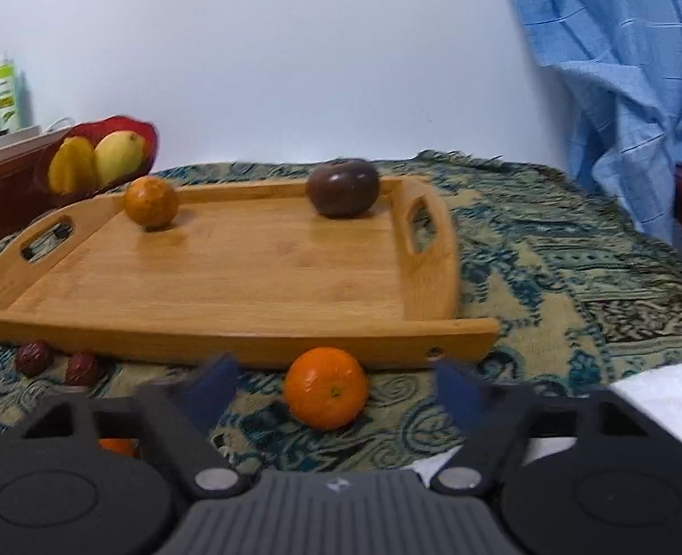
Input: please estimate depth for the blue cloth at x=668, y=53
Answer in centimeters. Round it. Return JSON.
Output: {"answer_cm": 47}
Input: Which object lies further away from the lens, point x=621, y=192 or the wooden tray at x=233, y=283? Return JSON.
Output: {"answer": "point x=621, y=192"}
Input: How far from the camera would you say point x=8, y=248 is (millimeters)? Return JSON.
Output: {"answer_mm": 278}
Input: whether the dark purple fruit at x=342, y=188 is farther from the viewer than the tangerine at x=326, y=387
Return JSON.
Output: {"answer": true}
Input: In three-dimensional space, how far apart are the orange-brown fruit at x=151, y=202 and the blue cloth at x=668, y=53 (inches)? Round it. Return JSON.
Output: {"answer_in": 32}
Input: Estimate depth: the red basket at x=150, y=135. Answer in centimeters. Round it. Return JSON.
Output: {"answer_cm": 60}
